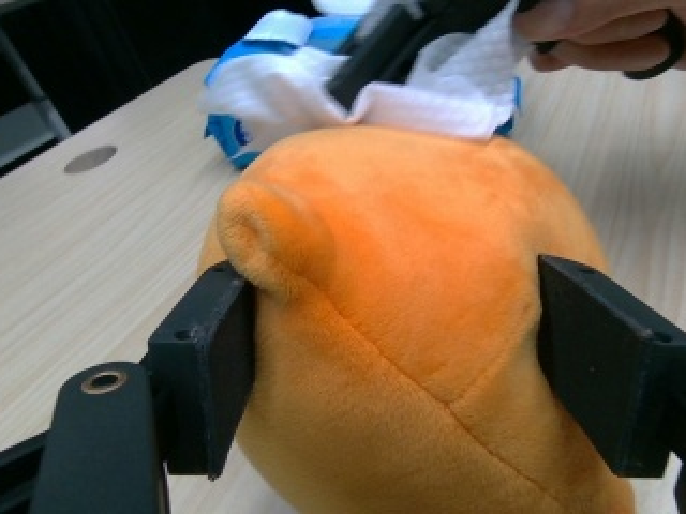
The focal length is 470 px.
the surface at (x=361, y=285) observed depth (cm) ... 8.3
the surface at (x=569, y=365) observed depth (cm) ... 8.4
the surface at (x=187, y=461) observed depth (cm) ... 7.2
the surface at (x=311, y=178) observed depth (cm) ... 9.2
